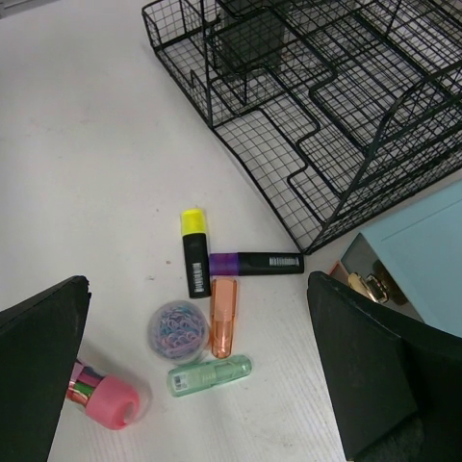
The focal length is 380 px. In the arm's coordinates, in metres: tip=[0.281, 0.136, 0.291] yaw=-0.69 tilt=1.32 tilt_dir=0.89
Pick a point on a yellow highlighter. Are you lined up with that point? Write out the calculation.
Yellow highlighter: at (196, 252)
Going straight down, the gripper lands at: (218, 365)
Offset right in the picture ≈ -0.023 m
Offset up in the picture ≈ 0.120 m
Picture right, in the arm's axes = (cos(yaw), sin(yaw)) = (cos(-0.69), sin(-0.69)) = (0.771, -0.637)
Picture up, in the arm's axes = (-sin(yaw), cos(yaw)) = (0.637, 0.771)
Move = offset right · picture right + offset up · picture up = -0.023 · (0.771, -0.637) + 0.120 · (0.637, 0.771) = (0.059, 0.107) m
Target = tip + move = (0.281, 0.136) + (0.059, 0.107) = (0.340, 0.243) m
Length of the move = √(0.059² + 0.107²) = 0.122 m
Lined up (within 0.02 m)? 0.122 ≥ 0.02, so no
